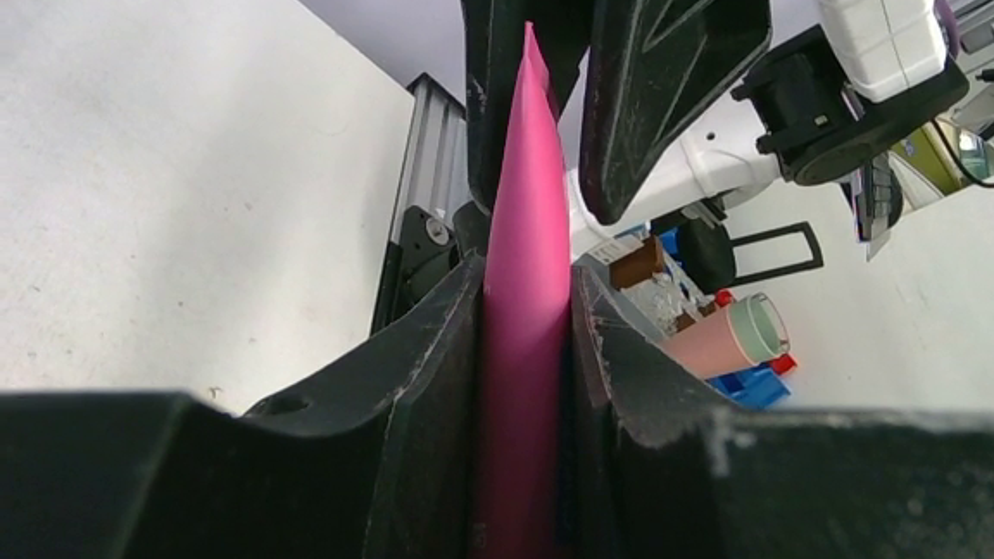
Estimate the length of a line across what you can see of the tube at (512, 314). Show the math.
Real size ≈ 1.5 cm
Opposite edges: (482, 314), (568, 314)
Apparent size = 568 - 482 = 86 px
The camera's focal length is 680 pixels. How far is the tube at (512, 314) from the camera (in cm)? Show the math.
Distance from the camera = focal length × real size / apparent size = 680 × 1.5 / 86 = 11.9 cm
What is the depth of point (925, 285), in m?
2.340
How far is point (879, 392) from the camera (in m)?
2.305
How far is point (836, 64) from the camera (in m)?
0.463
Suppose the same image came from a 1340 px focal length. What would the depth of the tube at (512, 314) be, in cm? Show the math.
Distance from the camera = focal length × real size / apparent size = 1340 × 1.5 / 86 = 23.4 cm
